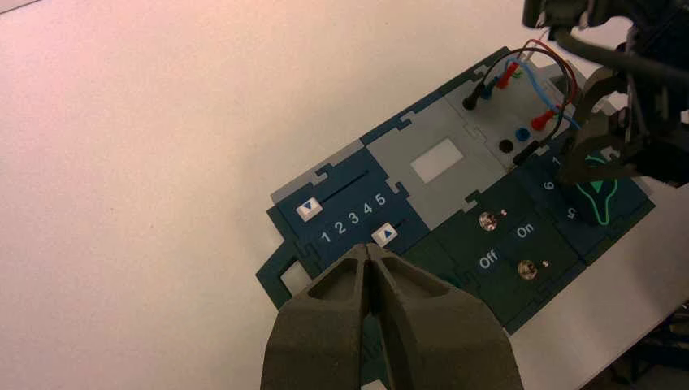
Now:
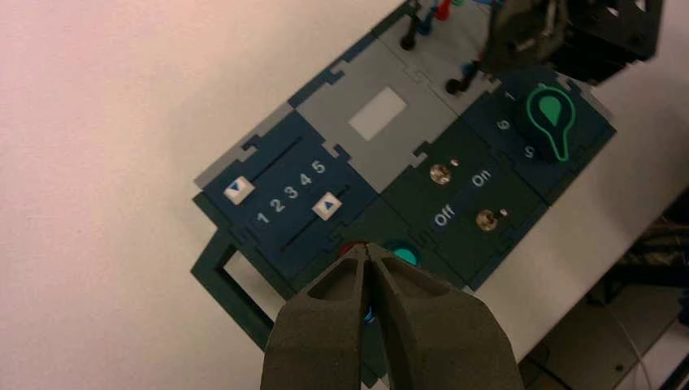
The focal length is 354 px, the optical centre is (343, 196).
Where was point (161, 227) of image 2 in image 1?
[223, 234]
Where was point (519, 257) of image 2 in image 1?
[550, 314]
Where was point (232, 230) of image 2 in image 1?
[298, 244]
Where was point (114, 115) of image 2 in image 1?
[199, 131]
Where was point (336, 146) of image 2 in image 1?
[398, 183]
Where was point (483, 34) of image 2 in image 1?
[536, 104]
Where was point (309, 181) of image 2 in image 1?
[370, 210]
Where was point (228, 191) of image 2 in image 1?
[301, 208]
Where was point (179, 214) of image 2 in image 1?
[240, 225]
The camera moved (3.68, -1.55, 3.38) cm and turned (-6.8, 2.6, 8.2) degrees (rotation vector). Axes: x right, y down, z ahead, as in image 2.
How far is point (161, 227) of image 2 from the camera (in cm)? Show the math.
Same point in image 1: (223, 234)
Lens distortion: small
Corrected for the turn = (223, 234) rotated by (6.8, -2.6, -8.2) degrees = (210, 210)
Disparity in x = 210 - 161 = 49 px
Pixels from centre = 210 - 343 = -133 px
Depth = (focal length * move right - pixels from centre * move ahead) / disparity = (354 * 3.68 - (-133) * 3.38) / 49 = (1302.72 - (-449.54)) / 49 = 1752.26 / 49 = 35.8 cm
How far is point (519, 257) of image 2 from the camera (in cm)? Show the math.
Same point in image 1: (550, 314)
Lens distortion: small
Corrected for the turn = (550, 314) rotated by (6.8, -2.6, -8.2) degrees = (535, 239)
Disparity in y = 239 - 257 = -18 px
Pixels from centre = 239 - 196 = 43 px
Depth = (focal length * move down - pixels from centre * move ahead) / disparity = (354 * (-1.55) - 43 * 3.38) / (-18) = (-548.7 - 145.34) / (-18) = -694.04 / (-18) = 38.6 cm
